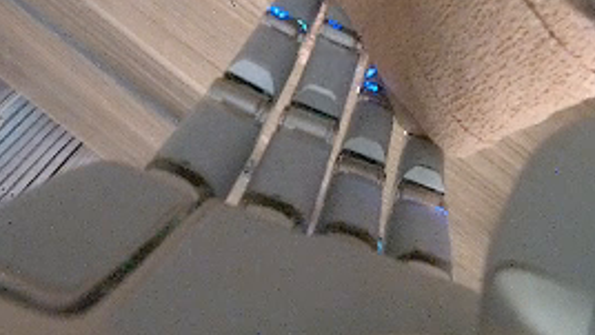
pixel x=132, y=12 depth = 350mm.
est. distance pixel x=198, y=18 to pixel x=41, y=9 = 212mm.
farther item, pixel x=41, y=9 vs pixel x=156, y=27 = Pixel x=41, y=9.
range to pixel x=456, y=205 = 278mm.
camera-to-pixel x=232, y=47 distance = 305mm.
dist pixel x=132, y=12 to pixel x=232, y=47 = 90mm.
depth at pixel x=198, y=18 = 305mm.
